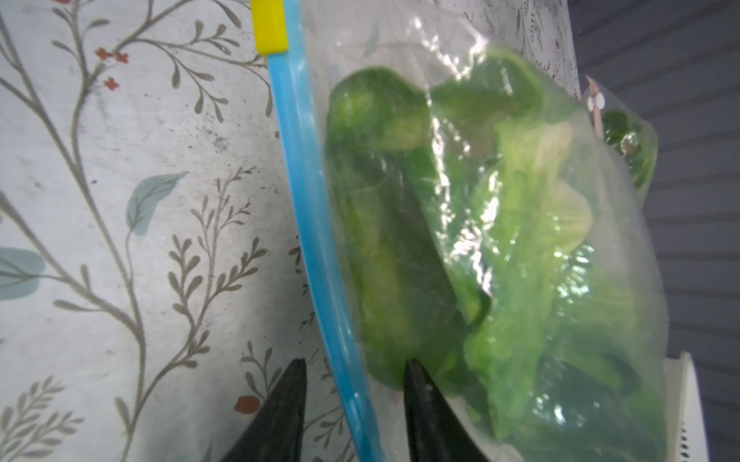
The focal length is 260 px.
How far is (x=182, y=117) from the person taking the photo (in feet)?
0.35

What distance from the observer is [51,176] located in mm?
85

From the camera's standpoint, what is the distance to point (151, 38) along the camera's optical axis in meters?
0.10

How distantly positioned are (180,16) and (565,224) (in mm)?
170

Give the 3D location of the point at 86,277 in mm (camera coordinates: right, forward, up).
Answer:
(-92, 87, -16)

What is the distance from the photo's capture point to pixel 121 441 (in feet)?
0.29

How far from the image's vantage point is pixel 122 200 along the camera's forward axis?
94mm

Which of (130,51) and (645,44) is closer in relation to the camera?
(130,51)

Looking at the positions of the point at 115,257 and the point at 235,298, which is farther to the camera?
the point at 235,298

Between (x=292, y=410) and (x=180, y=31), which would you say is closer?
(x=292, y=410)

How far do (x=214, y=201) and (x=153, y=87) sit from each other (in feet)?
0.15

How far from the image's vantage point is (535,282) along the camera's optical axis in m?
0.09

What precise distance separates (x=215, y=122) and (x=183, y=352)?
8.9 centimetres

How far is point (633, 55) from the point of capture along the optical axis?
0.43 m

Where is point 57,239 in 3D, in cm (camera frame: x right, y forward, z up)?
(-9.8, 8.4, -0.4)

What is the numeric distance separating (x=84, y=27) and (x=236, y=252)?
0.300 feet

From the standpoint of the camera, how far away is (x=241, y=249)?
11.6cm

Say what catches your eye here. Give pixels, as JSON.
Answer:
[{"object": "yellow slider", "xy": [272, 28]}]
